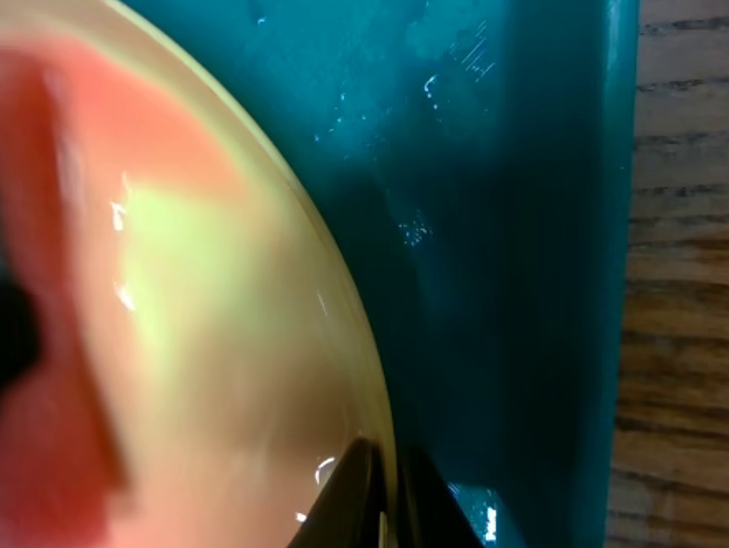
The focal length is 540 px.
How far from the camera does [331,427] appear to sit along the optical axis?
9.9 cm

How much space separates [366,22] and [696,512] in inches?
4.04

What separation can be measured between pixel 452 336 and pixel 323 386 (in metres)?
0.025

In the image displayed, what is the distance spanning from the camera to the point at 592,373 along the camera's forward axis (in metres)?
0.091

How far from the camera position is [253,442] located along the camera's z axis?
0.335 feet

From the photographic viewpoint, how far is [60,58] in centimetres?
9.9

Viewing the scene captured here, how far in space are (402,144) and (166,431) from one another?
7.1cm

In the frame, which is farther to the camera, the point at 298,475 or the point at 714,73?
the point at 298,475

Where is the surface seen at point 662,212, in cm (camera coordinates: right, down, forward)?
(4.9, -1.0, 8.6)

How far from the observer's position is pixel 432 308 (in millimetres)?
94

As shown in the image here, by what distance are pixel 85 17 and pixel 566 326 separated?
3.99 inches

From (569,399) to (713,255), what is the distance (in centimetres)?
3.4

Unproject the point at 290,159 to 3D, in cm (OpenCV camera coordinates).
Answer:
(-1.3, -2.0, 9.6)

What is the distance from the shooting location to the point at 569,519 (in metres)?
0.096

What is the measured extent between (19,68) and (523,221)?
0.096m

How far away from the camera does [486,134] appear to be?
0.087 m

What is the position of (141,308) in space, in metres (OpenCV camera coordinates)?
(-0.042, 0.007, 0.103)

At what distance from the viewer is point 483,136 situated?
8.8cm

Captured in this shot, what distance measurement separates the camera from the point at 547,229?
0.088m
